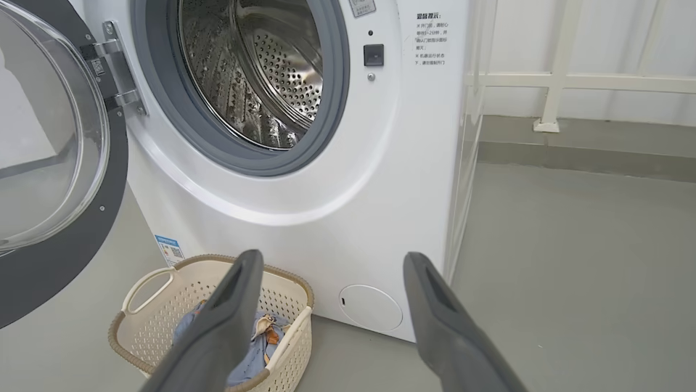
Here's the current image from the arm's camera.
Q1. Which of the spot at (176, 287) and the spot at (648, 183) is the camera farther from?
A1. the spot at (648, 183)

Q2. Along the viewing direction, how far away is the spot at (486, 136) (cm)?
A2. 112.0 centimeters

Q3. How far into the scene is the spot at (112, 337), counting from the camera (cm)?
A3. 47.7 centimeters

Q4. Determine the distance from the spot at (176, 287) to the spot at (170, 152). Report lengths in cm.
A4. 23.3 centimeters

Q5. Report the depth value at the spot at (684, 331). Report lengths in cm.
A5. 57.6 centimeters

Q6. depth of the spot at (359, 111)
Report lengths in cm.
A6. 42.1 centimeters

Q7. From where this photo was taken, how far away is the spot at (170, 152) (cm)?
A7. 57.1 centimeters

